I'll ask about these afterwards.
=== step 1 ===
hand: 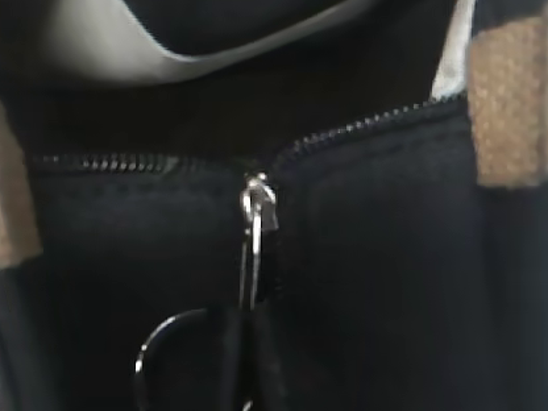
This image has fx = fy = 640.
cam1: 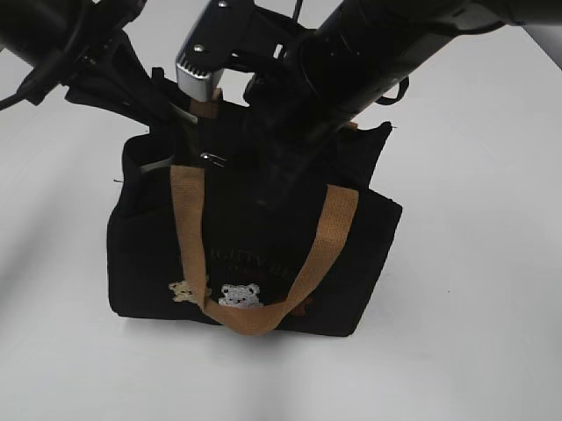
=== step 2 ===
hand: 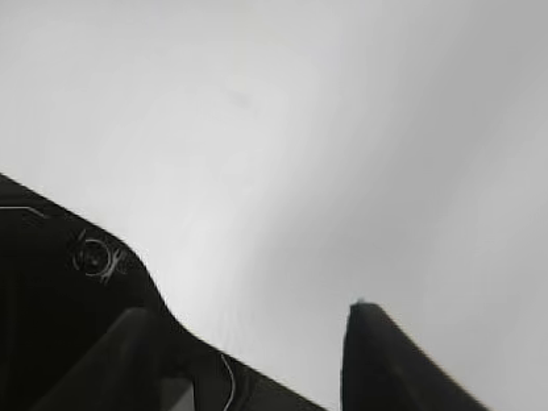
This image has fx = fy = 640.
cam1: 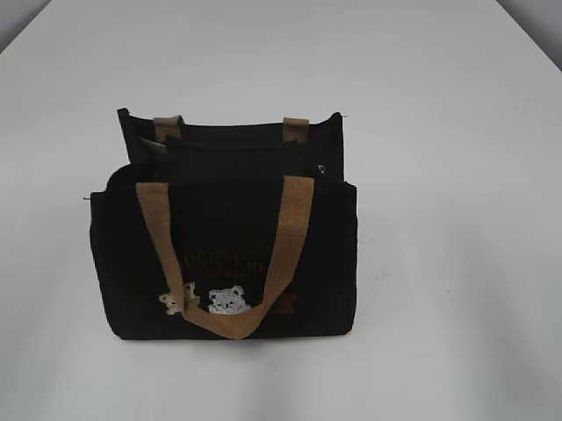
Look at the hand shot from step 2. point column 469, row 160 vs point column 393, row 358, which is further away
point column 469, row 160
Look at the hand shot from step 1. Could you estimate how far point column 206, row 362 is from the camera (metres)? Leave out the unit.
0.094
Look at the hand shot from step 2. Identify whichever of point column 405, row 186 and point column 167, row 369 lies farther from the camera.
point column 167, row 369
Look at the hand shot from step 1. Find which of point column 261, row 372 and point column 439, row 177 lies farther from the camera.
point column 439, row 177
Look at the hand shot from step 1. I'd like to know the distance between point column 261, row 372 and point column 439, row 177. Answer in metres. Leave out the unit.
0.056
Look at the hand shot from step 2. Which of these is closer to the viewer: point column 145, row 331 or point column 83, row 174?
point column 145, row 331
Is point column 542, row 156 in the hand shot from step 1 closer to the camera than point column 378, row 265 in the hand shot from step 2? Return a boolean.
true
